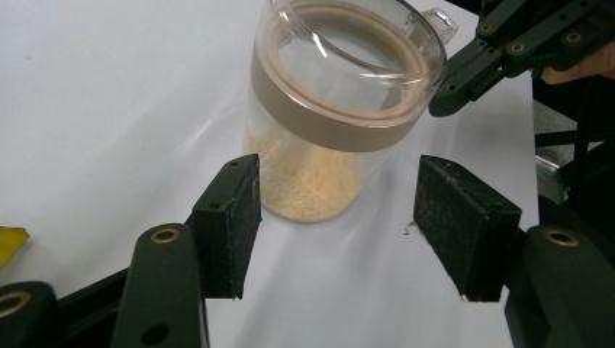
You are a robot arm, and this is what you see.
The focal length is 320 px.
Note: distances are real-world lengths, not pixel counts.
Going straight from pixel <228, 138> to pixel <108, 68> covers 10.0 centimetres.
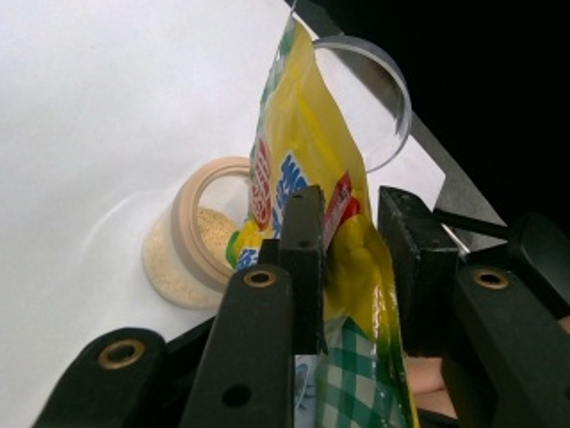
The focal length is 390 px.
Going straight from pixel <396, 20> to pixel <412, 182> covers 90.4 centimetres.
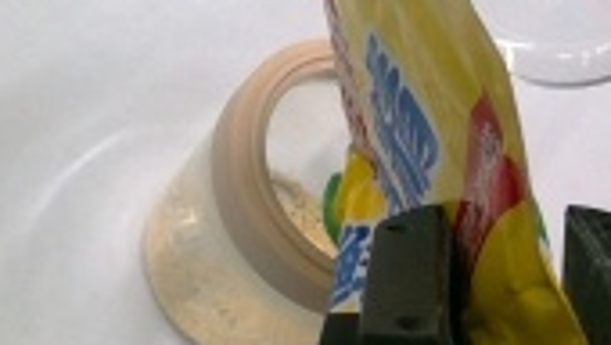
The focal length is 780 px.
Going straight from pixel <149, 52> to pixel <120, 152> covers 4.4 centimetres.
